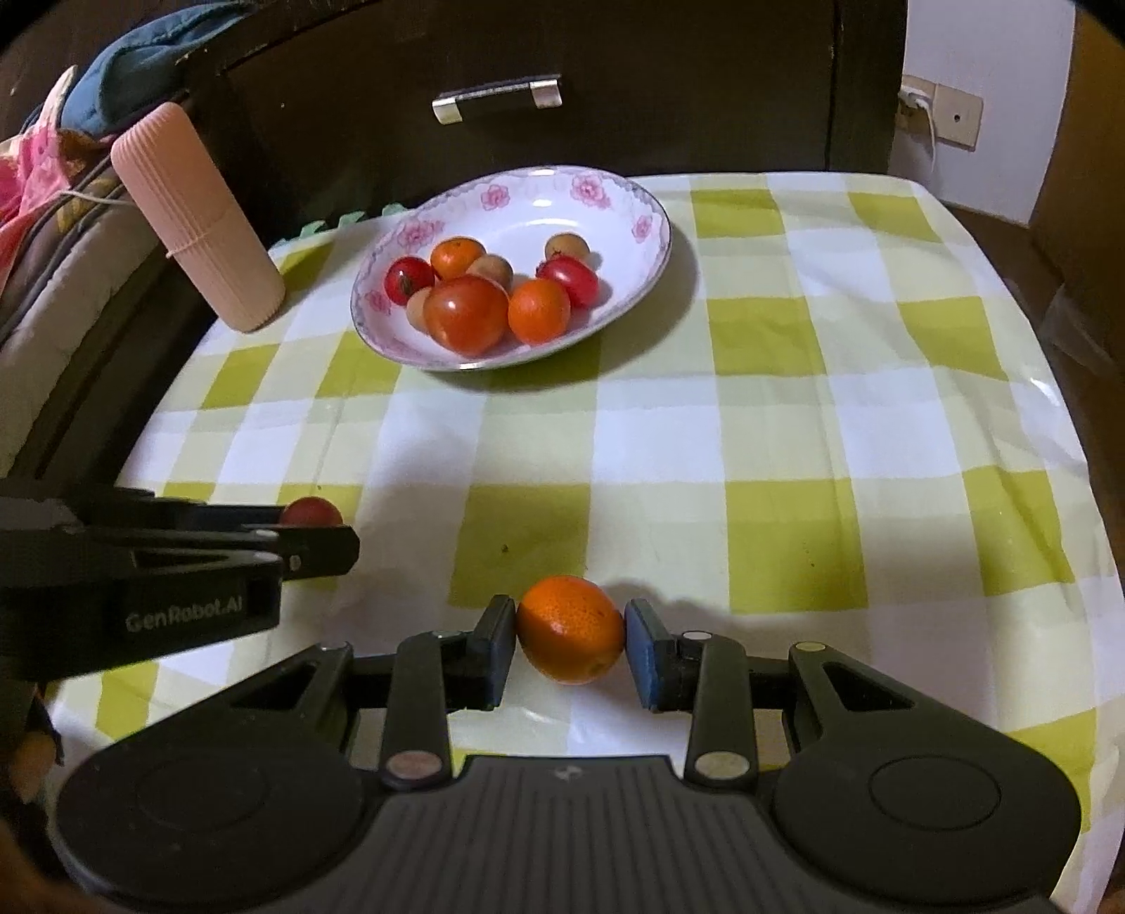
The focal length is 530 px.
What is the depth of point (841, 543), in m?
0.19
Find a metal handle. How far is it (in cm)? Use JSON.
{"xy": [541, 90], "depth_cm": 27.0}
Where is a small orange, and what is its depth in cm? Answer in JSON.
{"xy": [568, 626], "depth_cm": 13.4}
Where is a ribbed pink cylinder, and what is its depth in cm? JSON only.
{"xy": [189, 185], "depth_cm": 22.5}
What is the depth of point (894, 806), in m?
0.04
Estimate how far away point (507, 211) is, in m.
0.32
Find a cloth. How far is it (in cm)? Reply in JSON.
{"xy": [822, 436], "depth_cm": 21.3}
